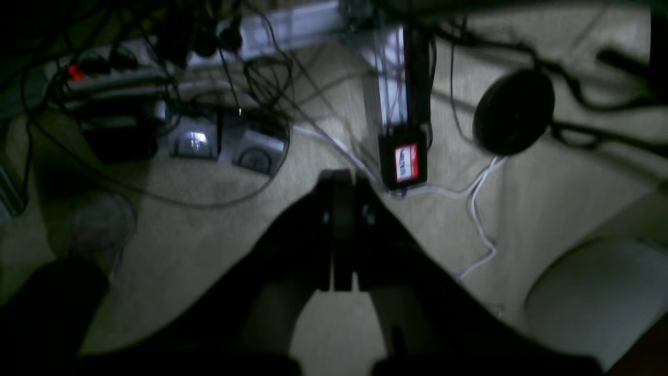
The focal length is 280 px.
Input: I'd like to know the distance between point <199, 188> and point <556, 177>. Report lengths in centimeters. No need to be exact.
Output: Close to 100 centimeters.
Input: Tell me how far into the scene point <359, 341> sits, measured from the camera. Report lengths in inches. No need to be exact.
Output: 38 inches from the camera.
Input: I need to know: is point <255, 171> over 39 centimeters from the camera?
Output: Yes
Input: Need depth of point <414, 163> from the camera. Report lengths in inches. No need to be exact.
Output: Looks like 24 inches.
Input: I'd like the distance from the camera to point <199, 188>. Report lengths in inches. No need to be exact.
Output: The camera is 23 inches from point <199, 188>.
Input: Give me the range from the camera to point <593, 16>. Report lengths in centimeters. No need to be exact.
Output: Approximately 68 centimeters.
